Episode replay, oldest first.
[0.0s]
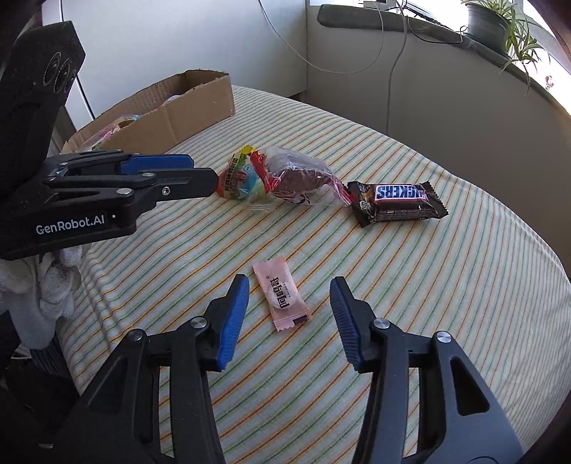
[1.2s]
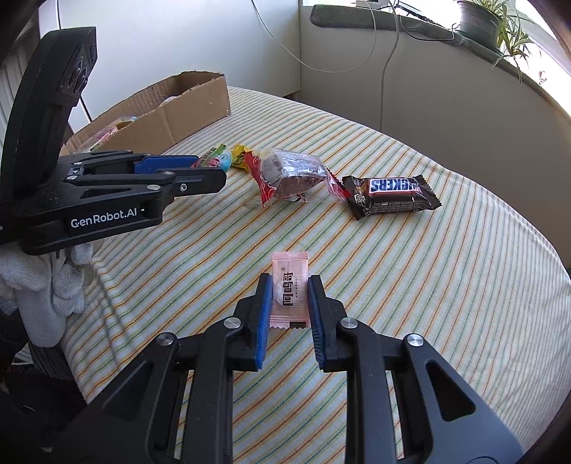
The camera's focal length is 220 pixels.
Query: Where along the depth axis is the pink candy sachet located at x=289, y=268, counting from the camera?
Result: Approximately 4.9 inches.
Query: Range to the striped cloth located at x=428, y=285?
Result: Its depth is about 5.0 inches.
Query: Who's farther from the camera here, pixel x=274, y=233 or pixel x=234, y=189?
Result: Looks like pixel x=234, y=189.
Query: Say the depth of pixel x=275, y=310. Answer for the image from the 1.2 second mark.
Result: About 4.4 inches from the camera.
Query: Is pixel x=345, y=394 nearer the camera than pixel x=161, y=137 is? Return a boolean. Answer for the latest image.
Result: True
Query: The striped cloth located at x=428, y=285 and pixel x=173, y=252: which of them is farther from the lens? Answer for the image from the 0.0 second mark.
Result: Pixel x=173, y=252, by depth.
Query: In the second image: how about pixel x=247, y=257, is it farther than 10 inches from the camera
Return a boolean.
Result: False
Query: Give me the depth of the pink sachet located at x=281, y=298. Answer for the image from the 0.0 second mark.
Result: I'd say 5.0 inches.
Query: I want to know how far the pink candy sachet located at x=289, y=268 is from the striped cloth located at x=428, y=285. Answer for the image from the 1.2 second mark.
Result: Around 3.9 inches, point to point.
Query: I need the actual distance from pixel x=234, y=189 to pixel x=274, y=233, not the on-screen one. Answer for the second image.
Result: Looks like 2.4 inches.
